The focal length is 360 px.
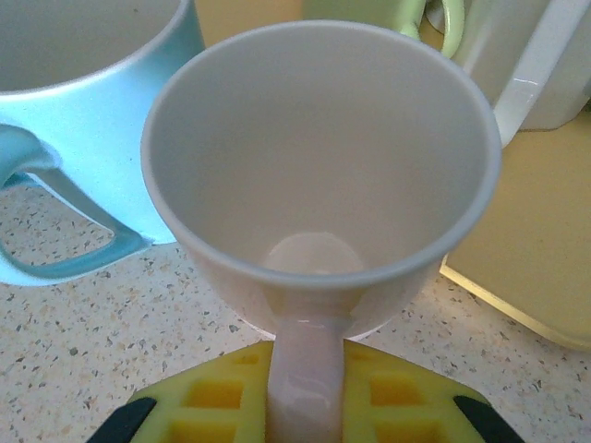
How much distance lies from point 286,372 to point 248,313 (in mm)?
25

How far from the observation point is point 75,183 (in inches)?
4.69

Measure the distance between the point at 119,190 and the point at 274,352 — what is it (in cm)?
8.9

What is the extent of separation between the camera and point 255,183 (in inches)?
5.23

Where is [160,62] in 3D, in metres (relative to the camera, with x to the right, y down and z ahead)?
(-0.038, -0.046, 0.100)

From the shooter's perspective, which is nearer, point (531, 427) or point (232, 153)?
point (232, 153)

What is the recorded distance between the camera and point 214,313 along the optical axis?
6.50 inches

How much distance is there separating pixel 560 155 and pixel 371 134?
149mm

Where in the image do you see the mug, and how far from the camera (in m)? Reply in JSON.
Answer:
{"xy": [319, 185], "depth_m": 0.146}

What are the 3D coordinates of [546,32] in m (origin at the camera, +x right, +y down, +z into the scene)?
(0.108, -0.083, 0.154)

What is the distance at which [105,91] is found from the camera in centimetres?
9.5

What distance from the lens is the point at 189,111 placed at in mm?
97

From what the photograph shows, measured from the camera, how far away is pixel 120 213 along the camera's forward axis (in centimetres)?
14.0

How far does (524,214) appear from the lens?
0.601 feet

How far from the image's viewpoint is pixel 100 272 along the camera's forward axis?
0.581 feet

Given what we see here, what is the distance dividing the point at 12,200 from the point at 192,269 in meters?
0.12

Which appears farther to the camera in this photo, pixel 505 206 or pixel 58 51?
pixel 505 206
